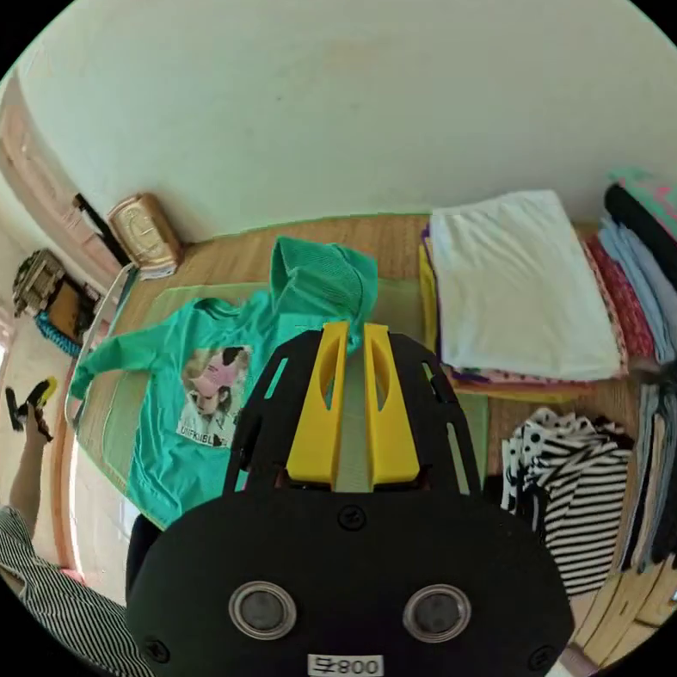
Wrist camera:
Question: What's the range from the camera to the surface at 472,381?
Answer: 359 mm.

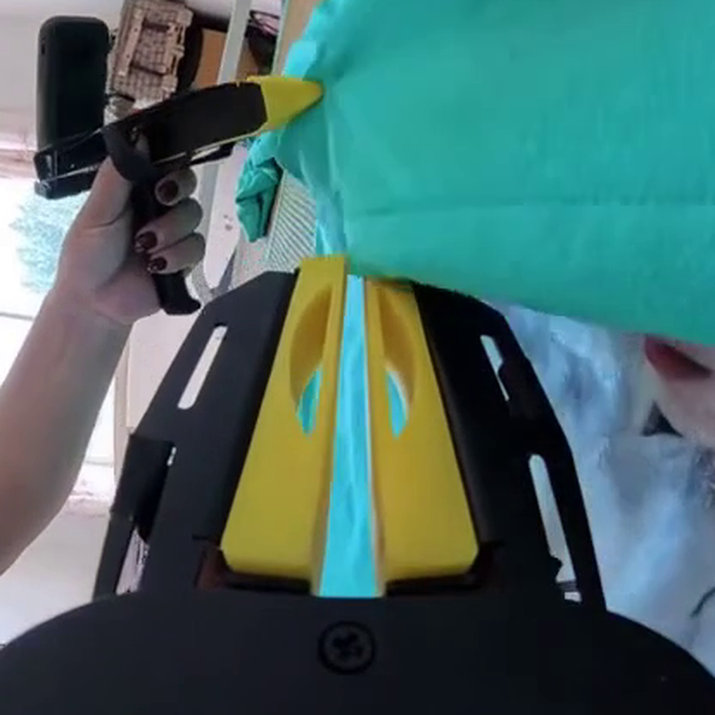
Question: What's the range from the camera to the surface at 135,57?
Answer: 1818 mm.

